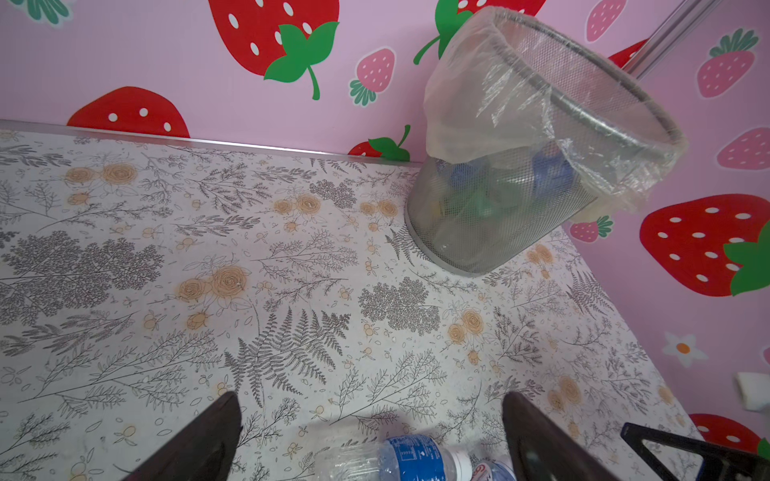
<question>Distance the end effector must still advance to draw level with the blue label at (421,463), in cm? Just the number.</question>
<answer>8.1</answer>
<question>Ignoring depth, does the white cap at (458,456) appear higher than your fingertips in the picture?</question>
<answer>no</answer>
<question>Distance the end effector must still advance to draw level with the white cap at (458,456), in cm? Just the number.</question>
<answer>10.0</answer>
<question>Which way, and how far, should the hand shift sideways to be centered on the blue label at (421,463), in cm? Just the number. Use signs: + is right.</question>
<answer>4.4</answer>
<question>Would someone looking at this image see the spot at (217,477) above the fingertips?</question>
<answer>no</answer>
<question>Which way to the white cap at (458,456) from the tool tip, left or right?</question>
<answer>right</answer>
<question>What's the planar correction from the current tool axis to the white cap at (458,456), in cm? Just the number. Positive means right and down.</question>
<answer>[8.8, 22.5]</answer>
